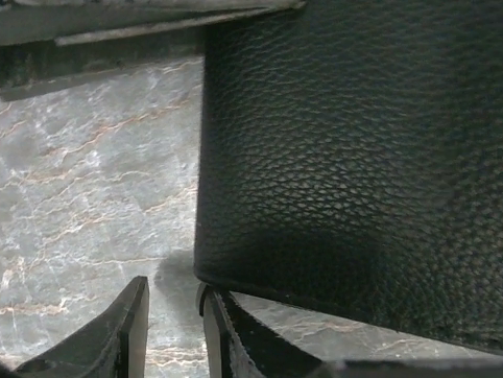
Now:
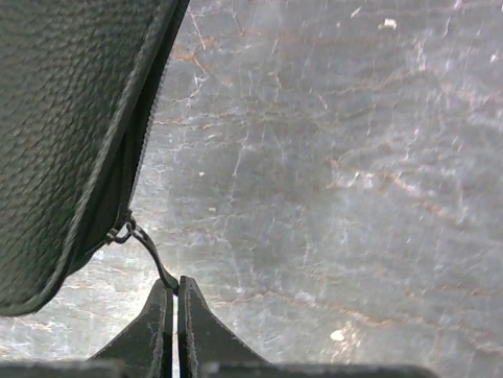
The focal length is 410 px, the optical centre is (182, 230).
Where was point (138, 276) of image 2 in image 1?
[170, 167]
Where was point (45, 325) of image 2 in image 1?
[56, 305]
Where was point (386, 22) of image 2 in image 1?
out of view
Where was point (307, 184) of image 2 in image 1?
out of view
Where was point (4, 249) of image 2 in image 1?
out of view
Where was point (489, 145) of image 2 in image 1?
out of view
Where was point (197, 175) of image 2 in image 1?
out of view
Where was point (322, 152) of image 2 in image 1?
out of view
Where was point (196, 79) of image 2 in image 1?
out of view
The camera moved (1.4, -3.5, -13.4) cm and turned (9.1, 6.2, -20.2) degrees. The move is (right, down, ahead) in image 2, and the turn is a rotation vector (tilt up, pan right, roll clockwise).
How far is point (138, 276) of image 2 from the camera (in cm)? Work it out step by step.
Same point in image 1: (170, 167)
Lens distortion: small
Corrected for the turn = (170, 167) rotated by (-9.1, -6.2, 20.2) degrees = (138, 223)
Disparity in y = 223 − 276 = -53 px
Pixels from centre = 223 − 230 = -7 px
Depth = (focal length × move down − pixels from centre × move ahead) ÷ disparity = (410 × (-3.5) − (-7) × (-13.4)) ÷ (-53) = (-1435 − 93.8) ÷ (-53) = -1528.8 ÷ (-53) = 28.8 cm
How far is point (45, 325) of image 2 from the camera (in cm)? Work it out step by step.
Same point in image 1: (56, 305)
Lens distortion: small
Corrected for the turn = (56, 305) rotated by (-9.1, -6.2, 20.2) degrees = (-31, 317)
Disparity in x = -31 − 45 = -76 px
Pixels from centre = -31 − 182 = -213 px
Depth = (focal length × move right − pixels from centre × move ahead) ÷ disparity = (410 × 1.4 − (-213) × (-13.4)) ÷ (-76) = (574 − 2854.2) ÷ (-76) = -2280.2 ÷ (-76) = 30.0 cm
